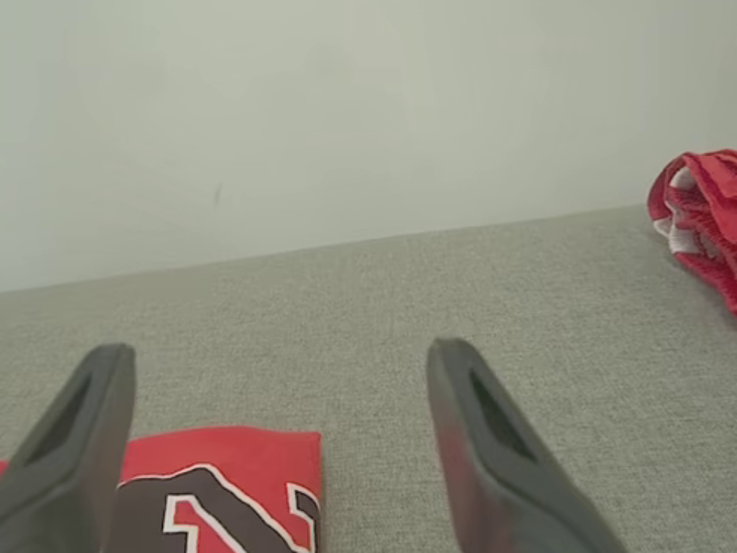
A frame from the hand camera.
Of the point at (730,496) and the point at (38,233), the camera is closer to the point at (730,496).
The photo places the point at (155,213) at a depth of 650 mm.
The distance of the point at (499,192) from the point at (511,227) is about 175 mm.
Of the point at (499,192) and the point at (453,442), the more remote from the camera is the point at (499,192).
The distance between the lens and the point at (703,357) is 315 mm.
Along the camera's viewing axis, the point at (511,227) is 478 mm out.
